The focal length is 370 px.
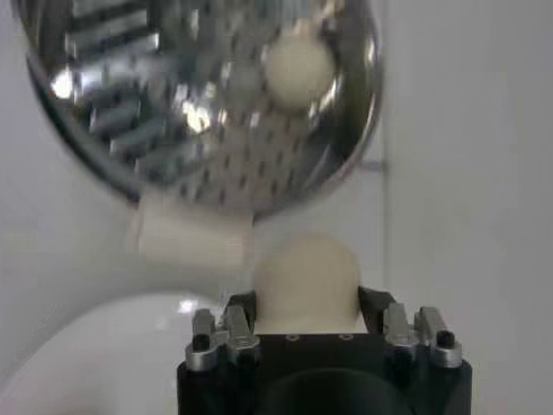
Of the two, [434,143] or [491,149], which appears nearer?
[491,149]

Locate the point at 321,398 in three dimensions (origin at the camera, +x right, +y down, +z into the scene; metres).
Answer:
(0.016, 0.066, 0.125)

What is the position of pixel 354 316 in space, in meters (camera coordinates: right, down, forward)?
(0.049, 0.068, 0.230)

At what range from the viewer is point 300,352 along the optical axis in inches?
6.03

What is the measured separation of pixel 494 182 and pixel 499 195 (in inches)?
0.76

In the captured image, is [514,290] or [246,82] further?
[514,290]

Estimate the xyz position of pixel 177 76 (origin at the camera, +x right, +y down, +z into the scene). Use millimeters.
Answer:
(-91, -121, 347)

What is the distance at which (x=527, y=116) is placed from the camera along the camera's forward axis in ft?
1.49

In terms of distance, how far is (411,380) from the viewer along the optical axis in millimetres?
139

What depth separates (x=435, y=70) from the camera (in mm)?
587

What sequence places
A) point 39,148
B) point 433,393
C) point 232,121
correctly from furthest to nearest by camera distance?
point 39,148 > point 232,121 > point 433,393

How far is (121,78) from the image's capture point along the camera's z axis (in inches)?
12.79

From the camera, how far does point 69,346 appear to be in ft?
1.27

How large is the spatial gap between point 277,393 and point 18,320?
0.38 m

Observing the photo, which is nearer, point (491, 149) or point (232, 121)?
point (232, 121)

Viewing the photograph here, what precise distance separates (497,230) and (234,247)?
357 millimetres

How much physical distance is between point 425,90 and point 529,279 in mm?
335

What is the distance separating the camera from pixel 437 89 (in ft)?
1.90

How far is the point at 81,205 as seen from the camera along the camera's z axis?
0.43 metres

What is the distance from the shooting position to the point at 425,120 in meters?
0.59

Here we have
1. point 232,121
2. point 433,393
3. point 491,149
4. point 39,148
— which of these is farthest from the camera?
point 491,149

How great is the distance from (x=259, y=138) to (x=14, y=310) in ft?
1.02

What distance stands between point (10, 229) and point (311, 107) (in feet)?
1.12
